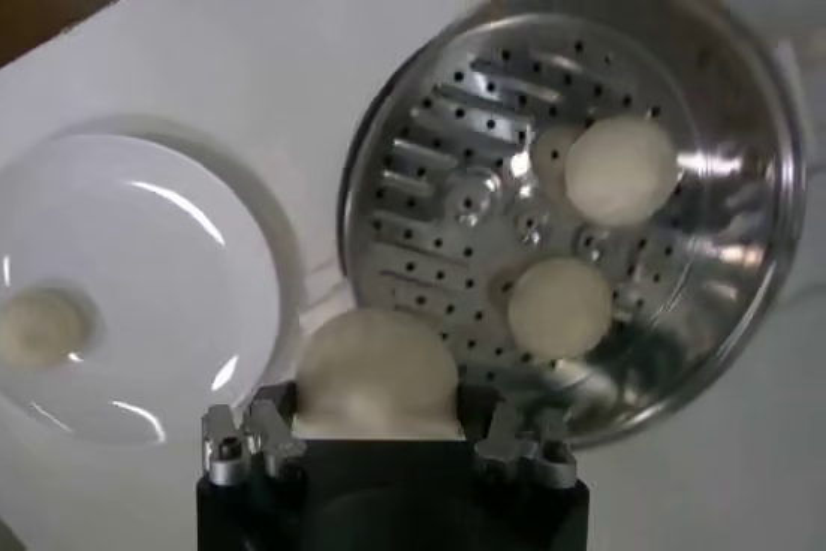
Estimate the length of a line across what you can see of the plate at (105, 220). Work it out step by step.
Physical size ≈ 31.9 cm
Edge pixels: (116, 137), (116, 442)
Size in pixels = 442 − 137 = 305 px
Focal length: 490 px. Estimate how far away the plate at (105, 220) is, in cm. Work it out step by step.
Depth = focal length × physical size / size in pixels = 490 × 31.9 / 305 = 51.2 cm
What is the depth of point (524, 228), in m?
0.372
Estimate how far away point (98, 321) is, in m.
0.507
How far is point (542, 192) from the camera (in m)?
0.367
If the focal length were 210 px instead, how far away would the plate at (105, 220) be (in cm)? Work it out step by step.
Depth = focal length × physical size / size in pixels = 210 × 31.9 / 305 = 22.0 cm
